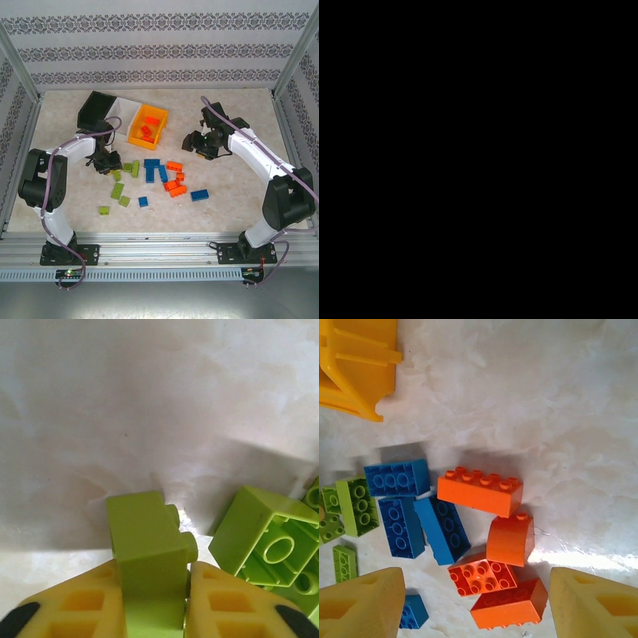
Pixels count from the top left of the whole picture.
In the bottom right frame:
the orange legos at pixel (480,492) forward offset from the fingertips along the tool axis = 107 millimeters
